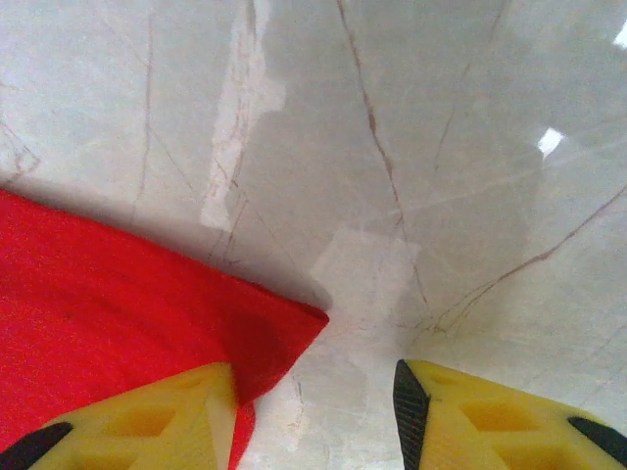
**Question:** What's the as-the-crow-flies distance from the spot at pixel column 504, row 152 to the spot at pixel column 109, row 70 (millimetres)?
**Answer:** 71

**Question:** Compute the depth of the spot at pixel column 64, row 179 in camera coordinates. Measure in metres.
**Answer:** 0.086

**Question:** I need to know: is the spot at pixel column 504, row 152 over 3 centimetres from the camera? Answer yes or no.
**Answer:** yes

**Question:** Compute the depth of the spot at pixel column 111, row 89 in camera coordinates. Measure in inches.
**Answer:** 2.8

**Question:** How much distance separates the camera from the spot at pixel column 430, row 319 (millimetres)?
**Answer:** 87

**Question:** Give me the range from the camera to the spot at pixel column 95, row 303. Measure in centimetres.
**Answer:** 10.0

